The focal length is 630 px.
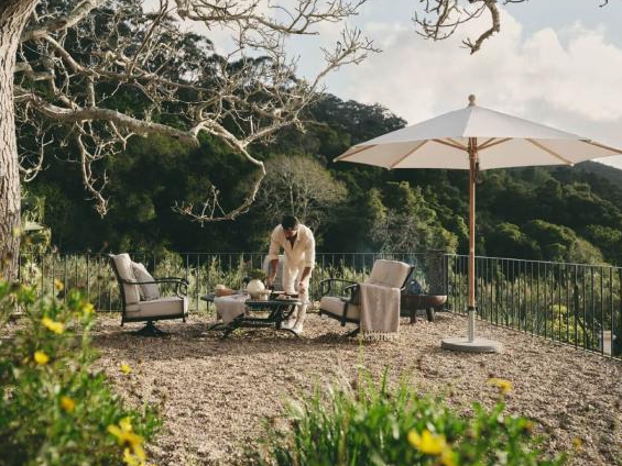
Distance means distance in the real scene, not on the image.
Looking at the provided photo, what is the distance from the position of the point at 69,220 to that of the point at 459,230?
12.3m

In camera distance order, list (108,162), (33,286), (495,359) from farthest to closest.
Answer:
1. (108,162)
2. (495,359)
3. (33,286)

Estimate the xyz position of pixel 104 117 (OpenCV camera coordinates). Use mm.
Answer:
(-2191, -1229, 6626)

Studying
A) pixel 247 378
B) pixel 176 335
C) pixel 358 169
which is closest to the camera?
pixel 247 378

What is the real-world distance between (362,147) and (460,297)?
15.4 ft

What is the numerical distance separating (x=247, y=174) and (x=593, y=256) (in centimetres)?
1151

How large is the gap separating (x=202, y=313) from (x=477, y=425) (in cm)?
848

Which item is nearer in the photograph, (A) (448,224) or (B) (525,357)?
(B) (525,357)

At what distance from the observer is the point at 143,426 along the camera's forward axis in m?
2.16

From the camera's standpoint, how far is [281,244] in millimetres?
7854

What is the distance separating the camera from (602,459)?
11.8 ft

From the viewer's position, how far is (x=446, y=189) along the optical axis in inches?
910

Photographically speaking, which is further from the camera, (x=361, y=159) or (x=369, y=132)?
(x=369, y=132)

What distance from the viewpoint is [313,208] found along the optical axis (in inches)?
815

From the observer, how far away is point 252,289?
7.36 m

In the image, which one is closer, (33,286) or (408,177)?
(33,286)

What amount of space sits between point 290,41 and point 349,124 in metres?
17.0

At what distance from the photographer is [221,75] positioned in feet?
25.2

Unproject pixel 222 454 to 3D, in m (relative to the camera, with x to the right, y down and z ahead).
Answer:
(-0.48, 1.20, 3.44)

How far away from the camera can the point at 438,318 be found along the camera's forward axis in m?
9.85

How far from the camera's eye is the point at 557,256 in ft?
65.7

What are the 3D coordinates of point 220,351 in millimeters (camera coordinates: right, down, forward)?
(-938, 1227, 6590)

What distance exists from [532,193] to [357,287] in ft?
56.2
